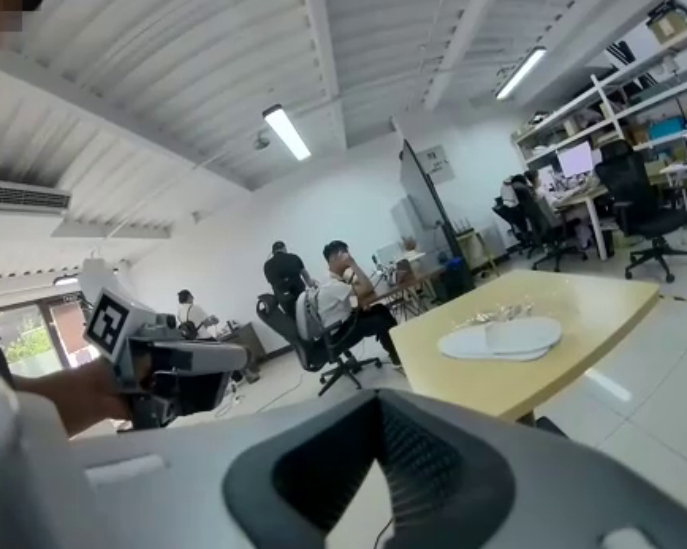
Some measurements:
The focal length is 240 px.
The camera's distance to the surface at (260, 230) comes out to 3.8 meters.
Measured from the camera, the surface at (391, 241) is 3.6 meters away.
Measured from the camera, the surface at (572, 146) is 2.2 meters away.
